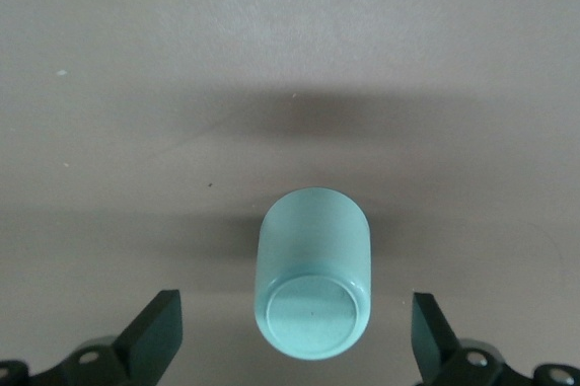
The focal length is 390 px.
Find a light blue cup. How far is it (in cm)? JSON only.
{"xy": [314, 272], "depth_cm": 18.0}
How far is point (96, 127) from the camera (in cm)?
24.9
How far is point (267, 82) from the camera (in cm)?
24.5
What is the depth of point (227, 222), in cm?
26.7
